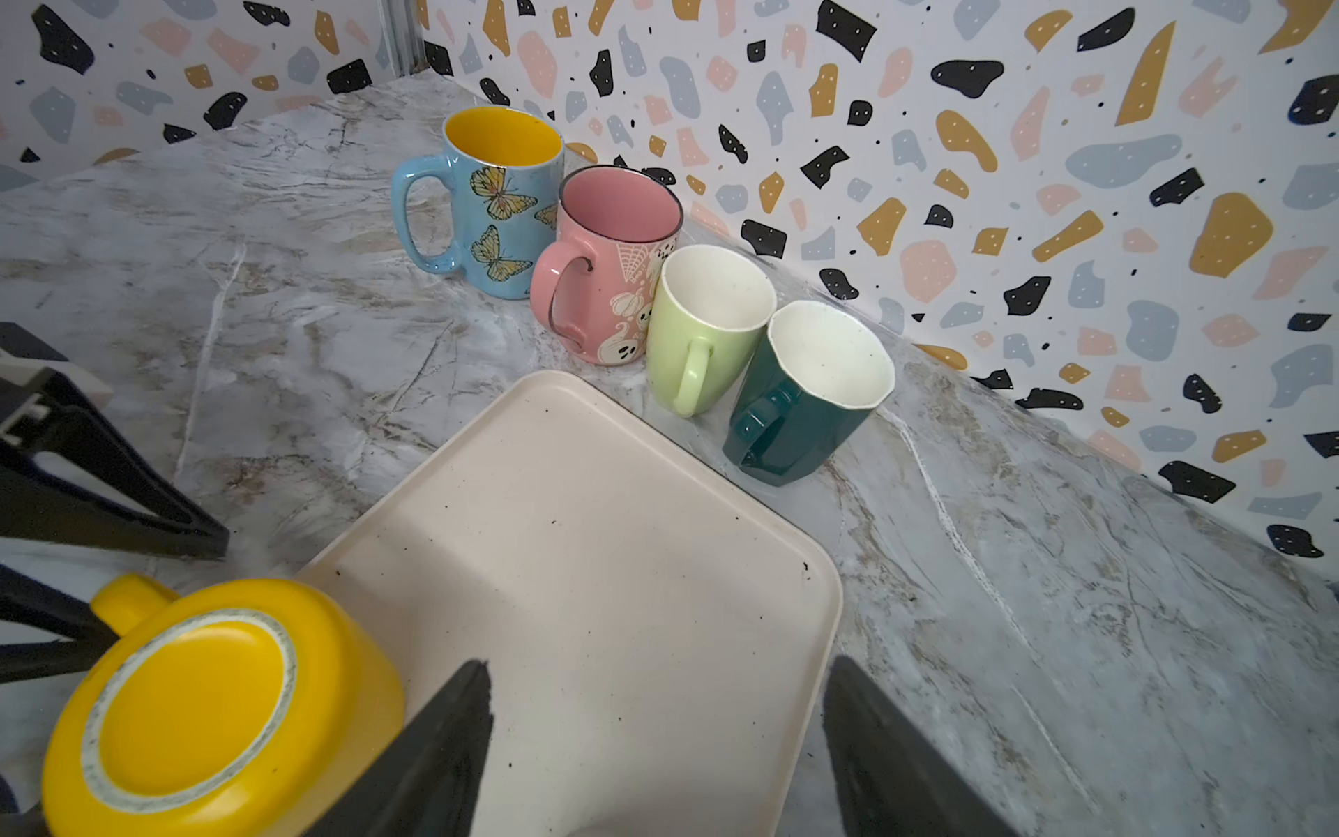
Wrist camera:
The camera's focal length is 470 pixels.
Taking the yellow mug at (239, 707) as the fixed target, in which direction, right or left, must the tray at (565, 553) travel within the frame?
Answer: left
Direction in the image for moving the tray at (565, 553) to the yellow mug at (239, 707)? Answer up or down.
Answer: down
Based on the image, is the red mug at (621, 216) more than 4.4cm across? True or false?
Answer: true
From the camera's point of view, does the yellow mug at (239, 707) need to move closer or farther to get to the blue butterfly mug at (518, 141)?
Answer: farther
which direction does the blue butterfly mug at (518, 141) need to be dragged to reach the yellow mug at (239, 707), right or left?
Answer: left
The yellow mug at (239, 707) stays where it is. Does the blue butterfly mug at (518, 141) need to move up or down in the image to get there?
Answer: down
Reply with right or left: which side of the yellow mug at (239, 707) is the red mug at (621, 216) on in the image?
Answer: right
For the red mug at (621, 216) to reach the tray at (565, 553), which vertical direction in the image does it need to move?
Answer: down
